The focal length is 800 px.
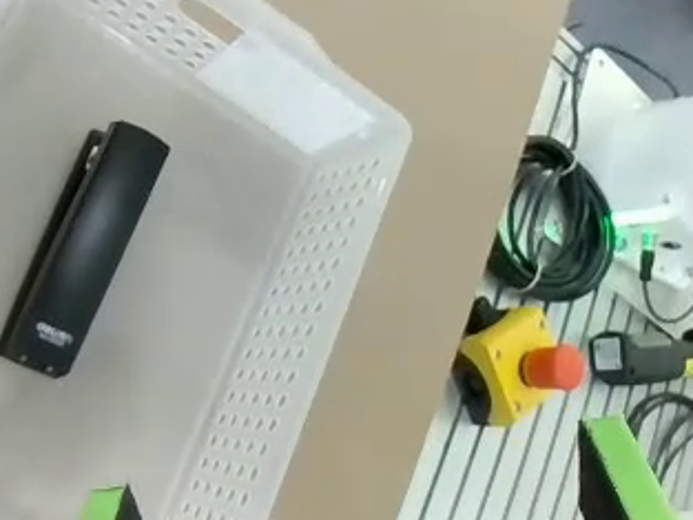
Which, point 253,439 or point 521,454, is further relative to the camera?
point 521,454

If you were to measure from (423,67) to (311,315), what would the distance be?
215 mm

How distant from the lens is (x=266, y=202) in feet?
1.44

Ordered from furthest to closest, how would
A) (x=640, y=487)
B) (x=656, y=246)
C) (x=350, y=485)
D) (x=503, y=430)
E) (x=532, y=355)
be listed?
(x=656, y=246), (x=503, y=430), (x=532, y=355), (x=350, y=485), (x=640, y=487)

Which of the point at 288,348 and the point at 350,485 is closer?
the point at 288,348

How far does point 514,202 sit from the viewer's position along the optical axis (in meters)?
0.72

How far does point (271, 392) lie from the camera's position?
372 millimetres

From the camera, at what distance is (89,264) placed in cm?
33.2

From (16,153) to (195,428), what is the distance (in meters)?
0.16

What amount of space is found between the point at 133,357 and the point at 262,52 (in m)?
0.16

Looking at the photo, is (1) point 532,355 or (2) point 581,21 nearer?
(1) point 532,355

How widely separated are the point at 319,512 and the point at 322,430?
1.82 inches

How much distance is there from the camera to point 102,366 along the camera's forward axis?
1.230ft

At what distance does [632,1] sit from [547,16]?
182.1cm

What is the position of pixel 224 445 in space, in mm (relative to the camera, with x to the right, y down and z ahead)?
(-59, 90, 379)

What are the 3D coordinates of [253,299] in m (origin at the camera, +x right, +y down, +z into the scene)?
(-0.049, 0.021, 0.424)

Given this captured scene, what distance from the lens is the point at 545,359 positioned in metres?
0.62

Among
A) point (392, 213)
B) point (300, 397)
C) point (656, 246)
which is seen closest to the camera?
point (300, 397)

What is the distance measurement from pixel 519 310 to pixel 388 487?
0.26 metres

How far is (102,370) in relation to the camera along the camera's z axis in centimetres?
37.5

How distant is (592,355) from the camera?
29.60 inches

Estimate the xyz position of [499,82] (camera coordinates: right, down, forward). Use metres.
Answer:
(0.109, -0.125, 0.555)

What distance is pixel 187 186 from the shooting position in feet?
1.35
